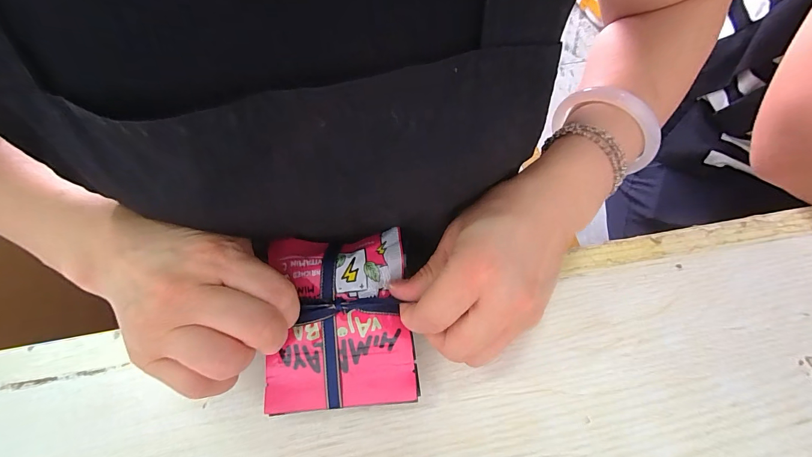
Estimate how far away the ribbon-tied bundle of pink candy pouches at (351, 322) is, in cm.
22.0
